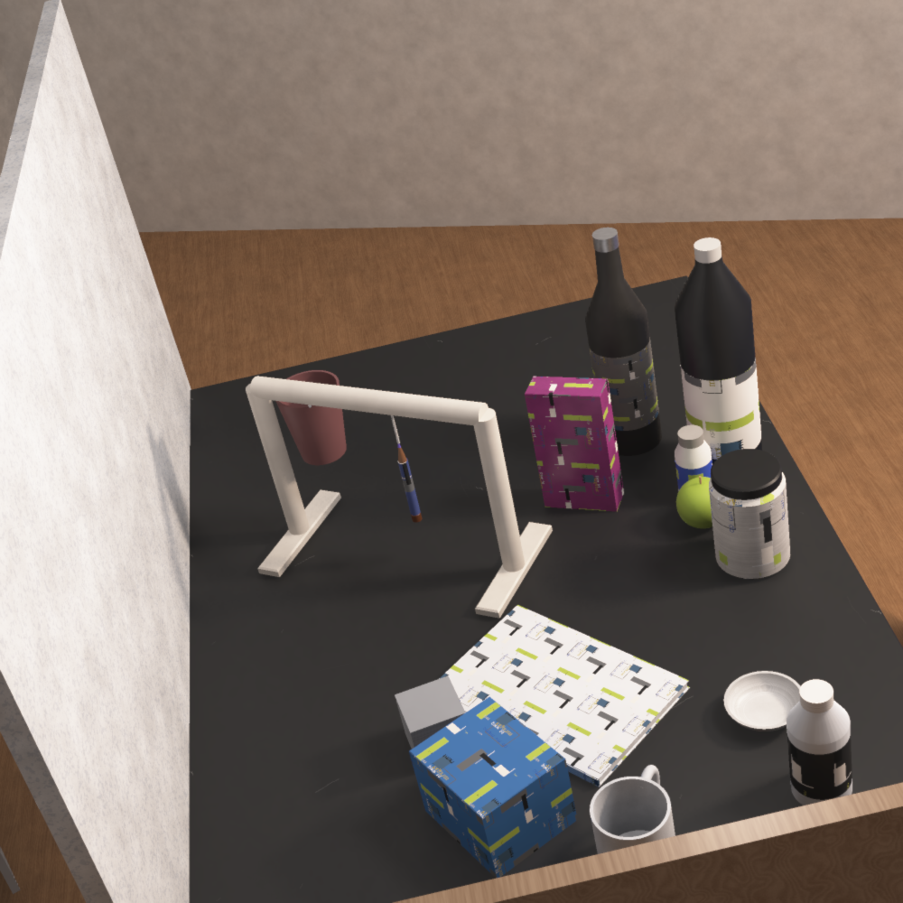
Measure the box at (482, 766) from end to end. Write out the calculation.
Actual size ≈ 14.5 cm
Opposite edges: (450, 723), (541, 846)
Size in the image = sqrt((541 - 450)^2 + (846 - 723)^2) = 153 px
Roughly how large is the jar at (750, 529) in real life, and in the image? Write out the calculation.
Actual size ≈ 14.6 cm
Opposite edges: (745, 449), (753, 578)
Size in the image = sqrt((753 - 745)^2 + (578 - 449)^2) = 129 px
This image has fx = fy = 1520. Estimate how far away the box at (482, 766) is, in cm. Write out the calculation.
Distance = focal length * actual size / size in the image = 1520 * 14.5 / 153 = 144.1 cm
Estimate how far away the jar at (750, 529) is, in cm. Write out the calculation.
Distance = focal length * actual size / size in the image = 1520 * 14.6 / 129 = 172.0 cm
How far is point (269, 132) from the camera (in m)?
4.434
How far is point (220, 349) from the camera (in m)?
4.108
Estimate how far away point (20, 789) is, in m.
2.884
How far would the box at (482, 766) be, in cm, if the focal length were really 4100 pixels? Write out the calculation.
Distance = focal length * actual size / size in the image = 4100 * 14.5 / 153 = 388.6 cm
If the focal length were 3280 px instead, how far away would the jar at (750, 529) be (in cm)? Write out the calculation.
Distance = focal length * actual size / size in the image = 3280 * 14.6 / 129 = 371.2 cm
